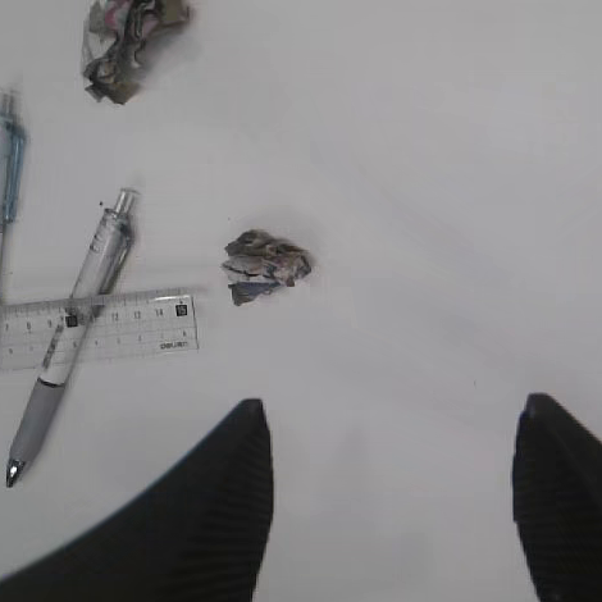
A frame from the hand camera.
If the arm slides the paper ball at (267,263) to the right in the image, does that move it toward or away from the ruler at (99,322)? away from
To make the ruler at (99,322) bump the paper ball at (267,263) by a sideways shove, should the shove go leftward or rightward, as the camera sees it? rightward
